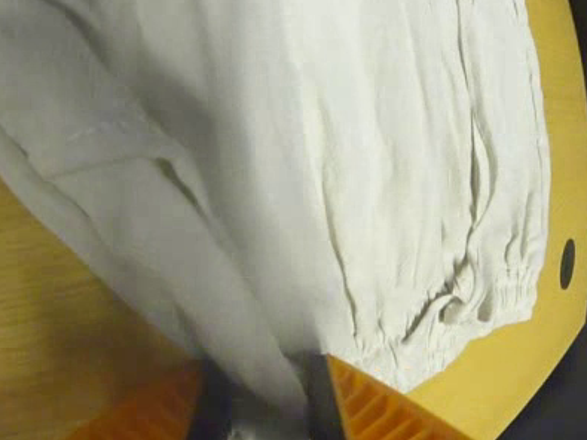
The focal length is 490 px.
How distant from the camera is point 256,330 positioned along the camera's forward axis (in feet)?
0.451

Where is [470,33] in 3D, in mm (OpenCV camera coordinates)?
(102, -115, 235)

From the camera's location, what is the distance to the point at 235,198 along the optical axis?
13.3 cm

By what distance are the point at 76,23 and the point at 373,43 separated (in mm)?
118

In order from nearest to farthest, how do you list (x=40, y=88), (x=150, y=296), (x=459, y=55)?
(x=40, y=88) → (x=150, y=296) → (x=459, y=55)

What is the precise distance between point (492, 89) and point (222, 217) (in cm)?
19.7

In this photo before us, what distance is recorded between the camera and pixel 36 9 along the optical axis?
94mm

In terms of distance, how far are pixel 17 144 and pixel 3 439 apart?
9.4cm

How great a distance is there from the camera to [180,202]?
4.83 inches

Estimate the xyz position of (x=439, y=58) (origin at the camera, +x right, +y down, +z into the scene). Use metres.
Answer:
(0.072, -0.086, 0.210)

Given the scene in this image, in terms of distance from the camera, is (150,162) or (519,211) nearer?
(150,162)

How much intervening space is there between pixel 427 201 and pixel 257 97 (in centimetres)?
10.0

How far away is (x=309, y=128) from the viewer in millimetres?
154

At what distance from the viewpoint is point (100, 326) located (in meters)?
0.122

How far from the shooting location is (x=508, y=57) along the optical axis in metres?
0.272

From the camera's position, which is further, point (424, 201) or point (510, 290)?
point (510, 290)

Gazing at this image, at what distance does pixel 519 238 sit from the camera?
27.8 cm

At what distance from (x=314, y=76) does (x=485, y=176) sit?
0.130 metres

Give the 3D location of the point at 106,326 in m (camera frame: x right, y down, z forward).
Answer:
(-0.051, 0.035, 0.124)

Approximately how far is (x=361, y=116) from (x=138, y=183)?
9.0 cm

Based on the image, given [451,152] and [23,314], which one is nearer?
[23,314]

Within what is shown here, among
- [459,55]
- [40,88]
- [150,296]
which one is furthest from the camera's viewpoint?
[459,55]

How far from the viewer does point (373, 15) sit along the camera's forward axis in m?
0.175
